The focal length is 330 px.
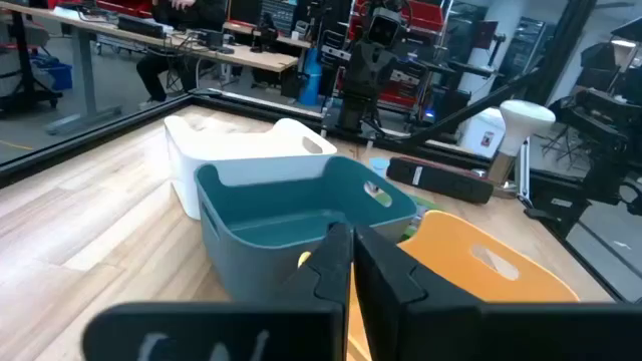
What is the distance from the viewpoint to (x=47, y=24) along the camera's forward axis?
8.716 feet

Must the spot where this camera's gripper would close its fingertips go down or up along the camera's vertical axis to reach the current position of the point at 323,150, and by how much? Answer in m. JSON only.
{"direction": "up", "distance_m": 0.064}

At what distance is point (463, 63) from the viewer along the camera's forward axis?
3876mm

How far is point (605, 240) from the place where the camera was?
276.3 cm

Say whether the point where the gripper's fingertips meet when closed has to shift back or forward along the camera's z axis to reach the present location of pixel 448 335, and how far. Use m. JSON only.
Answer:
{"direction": "back", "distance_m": 0.066}

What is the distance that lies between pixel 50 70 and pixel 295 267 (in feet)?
12.43

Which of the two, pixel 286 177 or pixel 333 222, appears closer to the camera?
pixel 286 177

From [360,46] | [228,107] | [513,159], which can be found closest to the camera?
[360,46]

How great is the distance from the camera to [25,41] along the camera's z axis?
7.931ft

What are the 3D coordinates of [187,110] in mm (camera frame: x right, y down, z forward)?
(-296, -158, 699)

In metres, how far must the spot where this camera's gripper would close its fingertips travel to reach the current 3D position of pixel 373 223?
0.28

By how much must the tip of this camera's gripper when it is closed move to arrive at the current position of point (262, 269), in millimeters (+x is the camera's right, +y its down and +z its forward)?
(-55, 44, 130)

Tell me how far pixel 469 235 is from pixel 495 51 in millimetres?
4166

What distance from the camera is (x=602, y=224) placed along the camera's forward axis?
118.71 inches

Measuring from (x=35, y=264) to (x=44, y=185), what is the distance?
139 millimetres

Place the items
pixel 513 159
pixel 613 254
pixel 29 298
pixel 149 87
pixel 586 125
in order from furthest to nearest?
1. pixel 149 87
2. pixel 613 254
3. pixel 586 125
4. pixel 513 159
5. pixel 29 298

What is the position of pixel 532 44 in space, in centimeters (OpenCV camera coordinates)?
(244.0, -163.0, 376.2)

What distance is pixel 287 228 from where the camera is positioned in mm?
388

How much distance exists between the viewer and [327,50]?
536 mm

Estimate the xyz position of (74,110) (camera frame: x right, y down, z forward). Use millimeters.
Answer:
(-2140, -627, 2759)

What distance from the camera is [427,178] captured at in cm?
58.2

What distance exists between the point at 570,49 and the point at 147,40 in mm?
2169

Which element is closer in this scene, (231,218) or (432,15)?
(231,218)

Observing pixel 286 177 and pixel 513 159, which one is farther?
pixel 513 159

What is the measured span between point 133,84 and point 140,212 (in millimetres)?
4000

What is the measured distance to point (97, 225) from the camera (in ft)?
1.08

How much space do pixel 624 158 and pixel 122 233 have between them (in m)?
0.96
